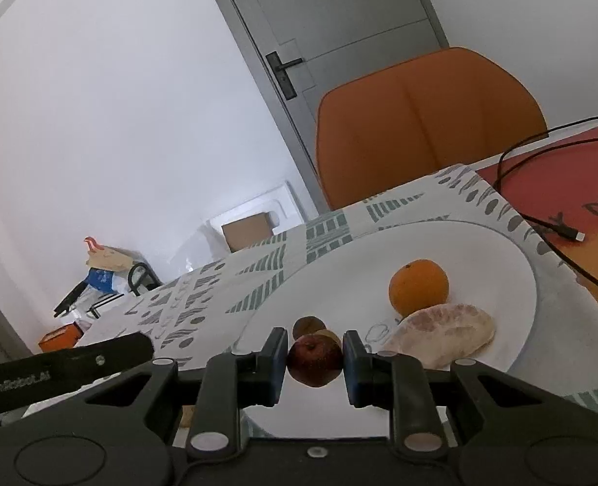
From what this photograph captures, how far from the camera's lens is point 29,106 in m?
1.621

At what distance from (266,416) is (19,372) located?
13.4 cm

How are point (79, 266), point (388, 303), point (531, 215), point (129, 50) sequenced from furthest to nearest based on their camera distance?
point (79, 266) → point (129, 50) → point (531, 215) → point (388, 303)

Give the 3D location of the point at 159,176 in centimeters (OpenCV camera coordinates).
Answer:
(-72.6, -34.5, 177.8)

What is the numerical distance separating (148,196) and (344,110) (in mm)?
1436

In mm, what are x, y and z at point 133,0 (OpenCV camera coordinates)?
(-847, -1219, 1393)

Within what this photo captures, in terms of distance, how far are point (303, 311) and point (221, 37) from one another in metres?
1.605

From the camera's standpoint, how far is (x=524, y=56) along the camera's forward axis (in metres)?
0.869

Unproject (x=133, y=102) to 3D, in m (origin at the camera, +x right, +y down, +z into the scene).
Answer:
(-0.849, -0.714, 1.624)

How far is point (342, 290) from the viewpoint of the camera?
29.9 centimetres

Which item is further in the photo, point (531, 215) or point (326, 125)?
point (326, 125)

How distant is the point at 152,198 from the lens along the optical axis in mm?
1828

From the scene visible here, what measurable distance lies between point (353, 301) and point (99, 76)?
192.1 cm

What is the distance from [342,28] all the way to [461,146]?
108.1 centimetres

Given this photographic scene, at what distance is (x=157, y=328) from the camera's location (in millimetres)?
440

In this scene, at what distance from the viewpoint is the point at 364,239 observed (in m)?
0.316

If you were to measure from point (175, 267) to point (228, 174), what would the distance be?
1.744 feet

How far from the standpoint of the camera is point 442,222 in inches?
10.84

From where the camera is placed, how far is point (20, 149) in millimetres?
1729

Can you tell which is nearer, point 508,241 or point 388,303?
point 508,241

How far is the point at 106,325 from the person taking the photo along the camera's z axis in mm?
556

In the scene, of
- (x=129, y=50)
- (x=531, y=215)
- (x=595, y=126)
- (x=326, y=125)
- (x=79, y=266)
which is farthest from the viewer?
(x=79, y=266)

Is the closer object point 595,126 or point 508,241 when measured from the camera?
point 508,241
